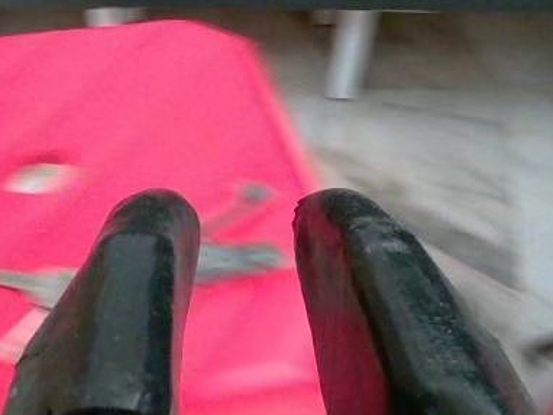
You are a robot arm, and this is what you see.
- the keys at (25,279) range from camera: 9.7 inches
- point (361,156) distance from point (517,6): 12.0 inches
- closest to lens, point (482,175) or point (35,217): point (35,217)
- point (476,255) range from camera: 33.3 inches
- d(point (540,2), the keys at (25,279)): 33.9 inches
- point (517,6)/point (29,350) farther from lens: point (517,6)
